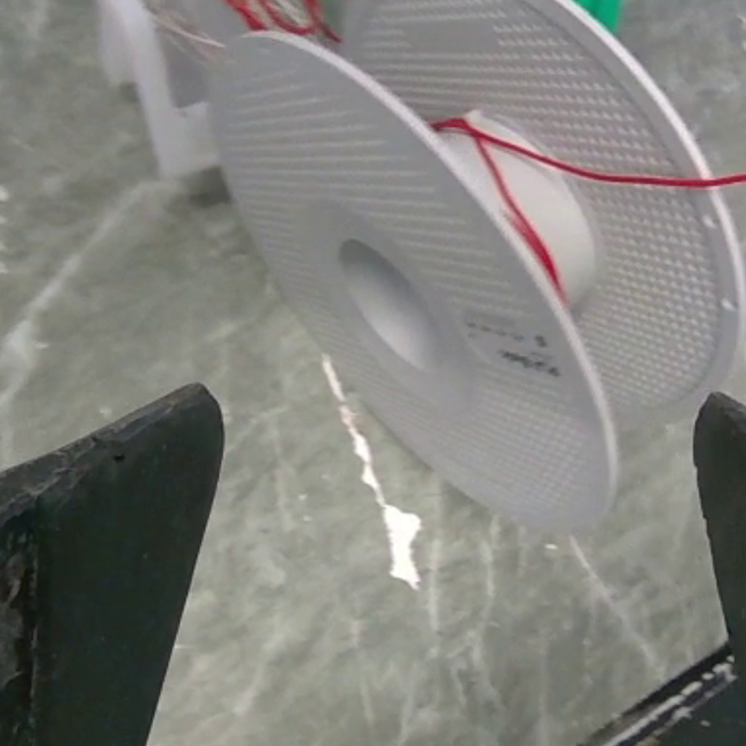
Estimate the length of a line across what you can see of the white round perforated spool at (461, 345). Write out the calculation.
Actual size ≈ 18.3 cm
Edges: (227, 49), (598, 518)
Apparent size = √((598 − 227)² + (518 − 49)²) = 598 px
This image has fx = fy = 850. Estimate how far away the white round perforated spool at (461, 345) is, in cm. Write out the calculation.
Distance from the camera = focal length × actual size ÷ apparent size = 850 × 18.3 ÷ 598 = 26.0 cm
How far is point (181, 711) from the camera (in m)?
0.334
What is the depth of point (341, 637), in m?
0.364
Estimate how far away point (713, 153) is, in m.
0.498
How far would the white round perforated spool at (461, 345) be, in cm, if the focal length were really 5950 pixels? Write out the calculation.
Distance from the camera = focal length × actual size ÷ apparent size = 5950 × 18.3 ÷ 598 = 182.1 cm
